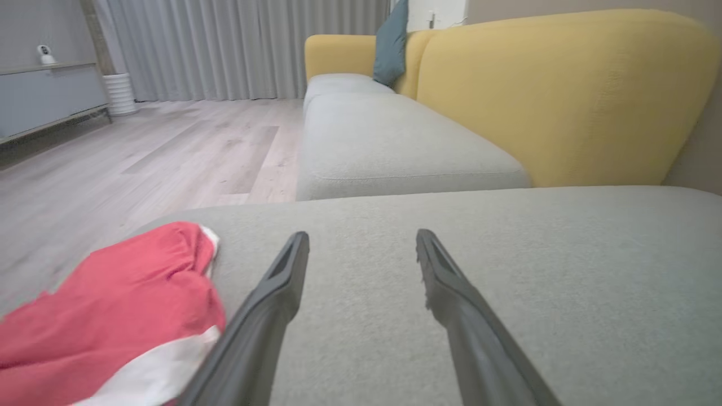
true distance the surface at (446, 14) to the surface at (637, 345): 2.16m.
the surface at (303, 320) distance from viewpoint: 0.23m.
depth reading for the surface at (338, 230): 0.34m.
